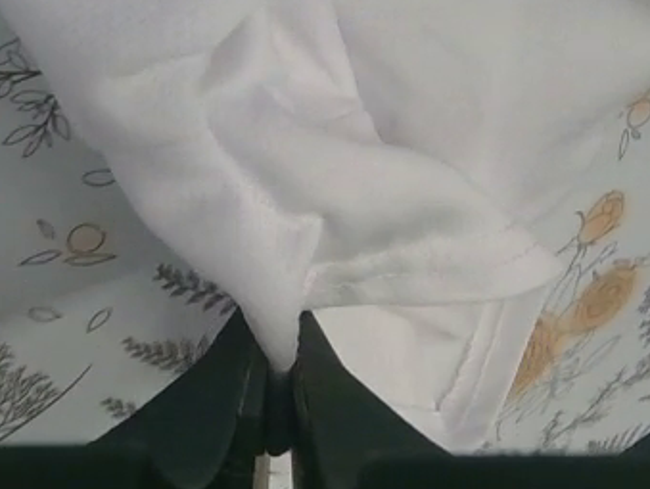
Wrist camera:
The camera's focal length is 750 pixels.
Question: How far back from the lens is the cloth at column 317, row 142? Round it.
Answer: 13 cm.

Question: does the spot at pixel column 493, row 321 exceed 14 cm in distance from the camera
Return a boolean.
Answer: True

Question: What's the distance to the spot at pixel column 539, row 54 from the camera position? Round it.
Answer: 15 cm.

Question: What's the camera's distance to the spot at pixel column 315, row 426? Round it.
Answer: 8 cm.

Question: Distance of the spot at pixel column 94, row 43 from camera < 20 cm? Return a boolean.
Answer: True

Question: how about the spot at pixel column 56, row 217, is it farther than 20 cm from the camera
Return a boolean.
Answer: False

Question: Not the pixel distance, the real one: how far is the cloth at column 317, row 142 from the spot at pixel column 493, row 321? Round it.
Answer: 11 cm.

